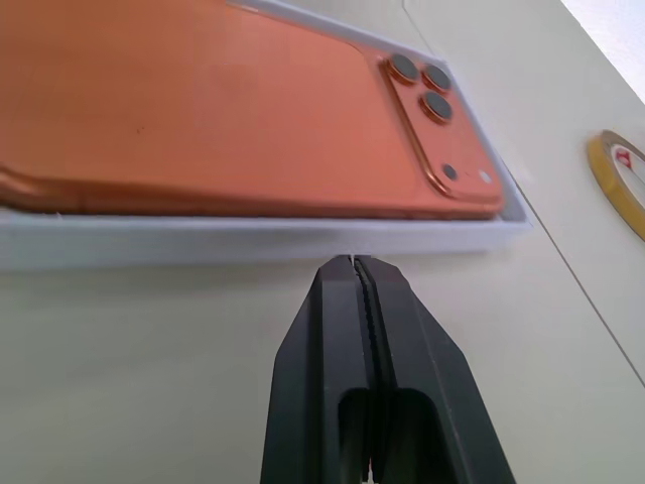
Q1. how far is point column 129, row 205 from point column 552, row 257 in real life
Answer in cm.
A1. 20 centimetres or so.

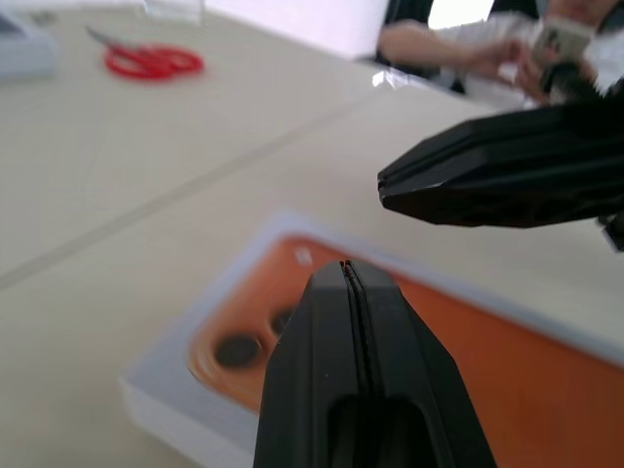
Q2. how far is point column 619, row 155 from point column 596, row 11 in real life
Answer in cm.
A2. 108 centimetres or so.

